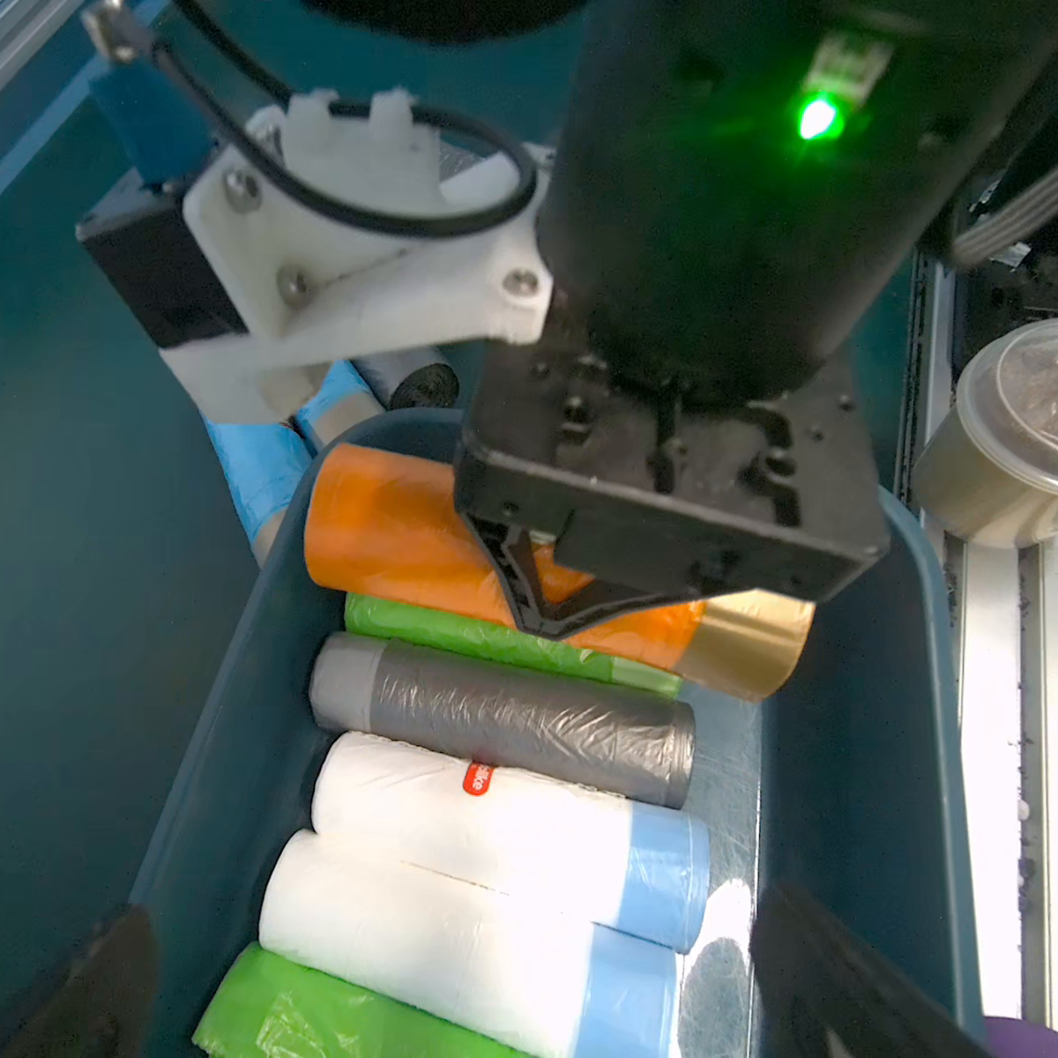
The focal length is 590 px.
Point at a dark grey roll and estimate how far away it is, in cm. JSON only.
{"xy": [587, 733], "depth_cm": 22.7}
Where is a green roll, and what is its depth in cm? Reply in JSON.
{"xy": [376, 619], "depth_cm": 26.5}
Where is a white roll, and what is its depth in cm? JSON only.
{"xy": [517, 831], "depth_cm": 21.4}
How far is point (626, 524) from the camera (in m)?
0.095
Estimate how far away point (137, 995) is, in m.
0.088
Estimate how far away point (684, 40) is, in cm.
6.7
